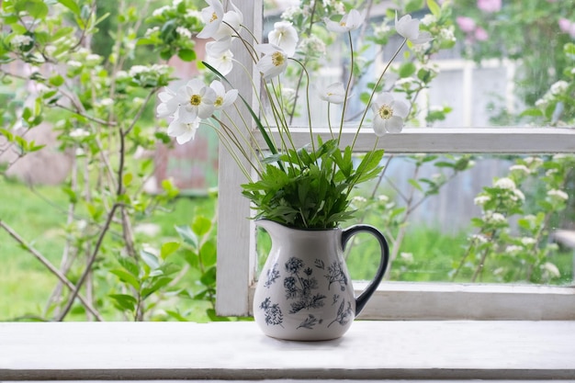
Q: How far is the pitcher handle from me, looking through this camera?
A: Maybe 1.41 m.
Q: How far back from the lens is the white anemone flower located at <195, 101>?
A: Around 1.32 m.
Q: Checking: how far is the pitcher handle located at <382, 261> from the surface at <555, 56>?
A: The distance is about 0.46 m.
Q: Depth to the ceramic jug rim, please.
A: The camera is 1.35 m from the ceramic jug rim.
Q: What depth would a depth sensor at the camera report for the white ceramic pitcher?
A: The depth is 1.34 m.
Q: Report the depth value at the surface at <379, 209>.
A: 1.66 m.
